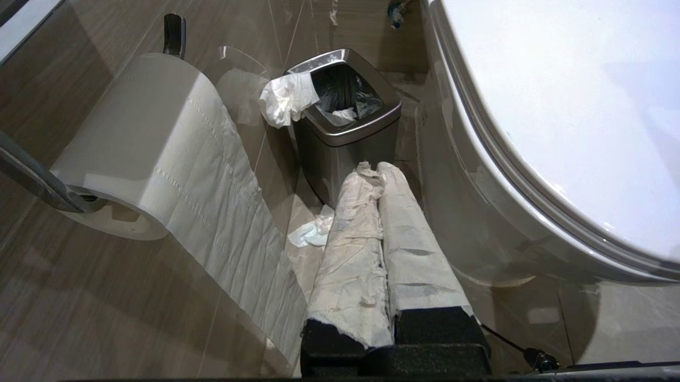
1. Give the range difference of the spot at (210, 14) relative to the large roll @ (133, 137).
Approx. 21.4 centimetres
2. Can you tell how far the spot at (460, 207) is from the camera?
Approx. 58.8 centimetres
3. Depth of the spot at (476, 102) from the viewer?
Approx. 42.5 centimetres
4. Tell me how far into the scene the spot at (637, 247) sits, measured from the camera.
Approx. 31.9 centimetres
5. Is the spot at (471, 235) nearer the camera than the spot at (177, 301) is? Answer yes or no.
No
